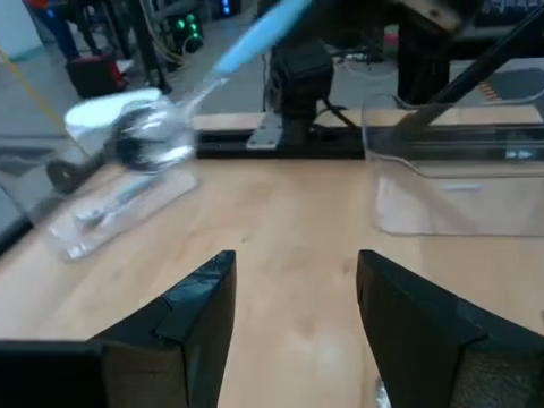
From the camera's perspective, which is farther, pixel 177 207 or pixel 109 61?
pixel 109 61

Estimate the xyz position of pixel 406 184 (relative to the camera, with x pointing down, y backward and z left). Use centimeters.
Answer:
(-2.6, -49.4, -17.8)

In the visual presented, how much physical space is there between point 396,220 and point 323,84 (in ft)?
0.752

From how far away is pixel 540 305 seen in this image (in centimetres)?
32.3

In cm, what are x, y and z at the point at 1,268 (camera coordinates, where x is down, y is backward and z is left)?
(8.7, -47.9, 36.5)

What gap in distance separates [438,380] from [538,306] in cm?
33.0

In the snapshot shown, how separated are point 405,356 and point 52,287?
1.530 feet

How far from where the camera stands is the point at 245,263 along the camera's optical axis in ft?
1.377

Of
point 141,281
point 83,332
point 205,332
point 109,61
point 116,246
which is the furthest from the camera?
point 109,61

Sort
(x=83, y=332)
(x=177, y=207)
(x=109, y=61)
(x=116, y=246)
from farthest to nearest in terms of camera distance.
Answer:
1. (x=109, y=61)
2. (x=177, y=207)
3. (x=116, y=246)
4. (x=83, y=332)

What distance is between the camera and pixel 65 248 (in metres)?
0.487

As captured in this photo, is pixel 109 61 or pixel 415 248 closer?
pixel 415 248

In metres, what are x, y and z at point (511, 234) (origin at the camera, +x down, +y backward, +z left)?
(0.032, -0.395, -0.254)

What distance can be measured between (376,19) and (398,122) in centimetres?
31.0

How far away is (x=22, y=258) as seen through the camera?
19.24 inches

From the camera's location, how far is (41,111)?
345.8cm

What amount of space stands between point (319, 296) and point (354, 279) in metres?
0.042

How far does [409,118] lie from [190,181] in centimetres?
33.5

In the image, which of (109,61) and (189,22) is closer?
(109,61)

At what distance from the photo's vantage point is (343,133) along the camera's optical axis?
596 millimetres

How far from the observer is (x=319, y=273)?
391 millimetres

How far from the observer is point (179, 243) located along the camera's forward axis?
0.466 meters

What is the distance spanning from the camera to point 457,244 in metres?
0.395
